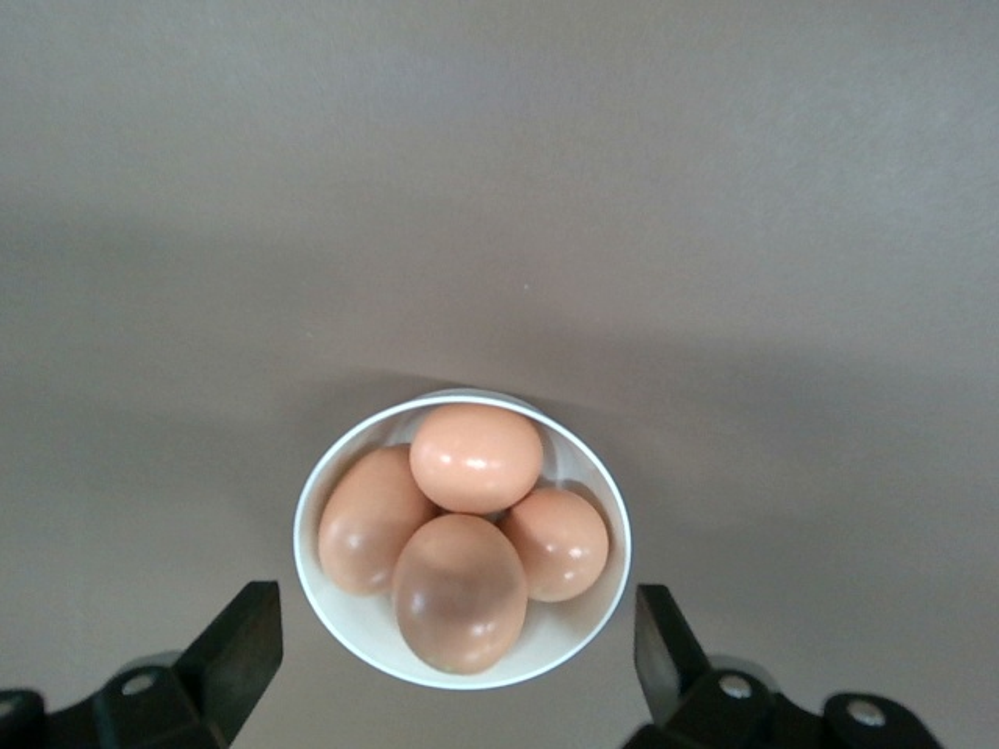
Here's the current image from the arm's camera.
(1) How far apart sideways are the gripper tips and the white bowl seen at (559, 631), and in what direction (m)?
Solution: 0.03 to the right
(2) The gripper needs to line up with the orange-brown egg seen at (556, 531); what side-to-side move does that take (m)?
Solution: 0.03 to the right
(3) how far ahead along the gripper direction is the orange-brown egg seen at (556, 531)
[m] Digits only.
Solution: 0.05
(4) How far ahead, along the approach direction, is the white bowl from the gripper fingers (m)? Digits only.
Solution: 0.06
(5) What's the image-vertical offset of the white bowl from the gripper's line in the wrist camera (m)?
Solution: 0.04 down
